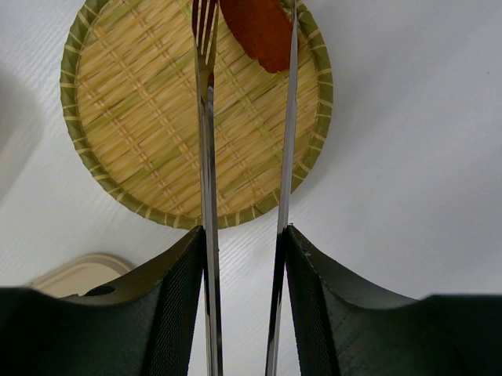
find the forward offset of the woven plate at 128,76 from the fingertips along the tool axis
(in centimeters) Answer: 11.2 cm
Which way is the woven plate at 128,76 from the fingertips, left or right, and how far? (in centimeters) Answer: 7.9 cm left
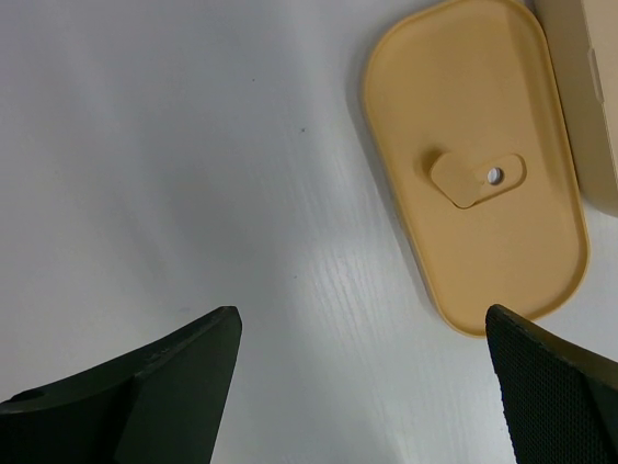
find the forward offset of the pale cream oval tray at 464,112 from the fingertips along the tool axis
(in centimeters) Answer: 12.5 cm
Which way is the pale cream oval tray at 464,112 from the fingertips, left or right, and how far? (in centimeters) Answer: 5.5 cm right
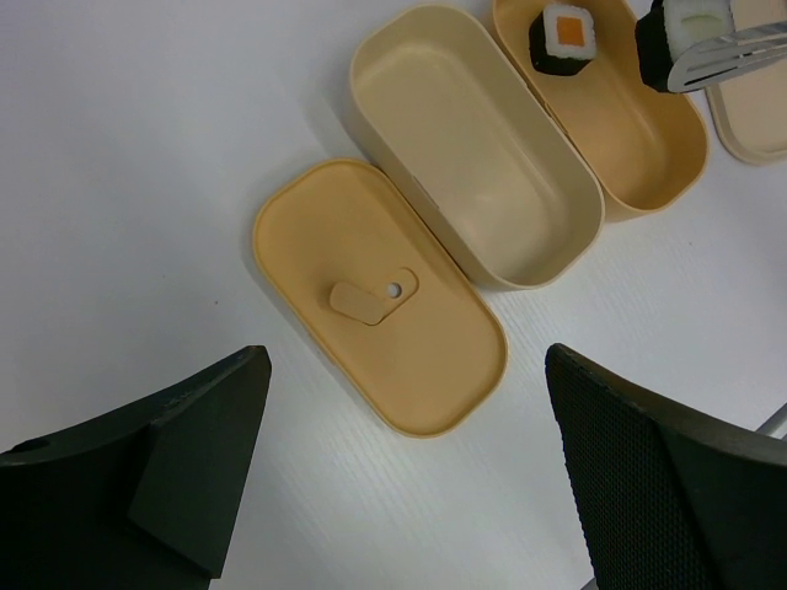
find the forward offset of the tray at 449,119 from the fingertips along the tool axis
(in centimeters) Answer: 22.6 cm
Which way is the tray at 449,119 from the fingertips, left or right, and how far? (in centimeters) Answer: 3.1 cm right
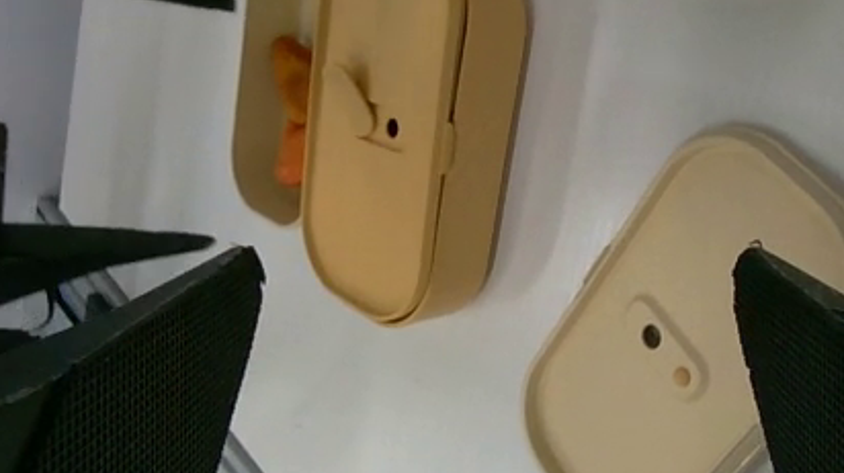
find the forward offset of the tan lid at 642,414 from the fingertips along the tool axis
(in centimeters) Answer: 5.0 cm
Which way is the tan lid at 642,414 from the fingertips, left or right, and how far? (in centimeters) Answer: 5.8 cm right
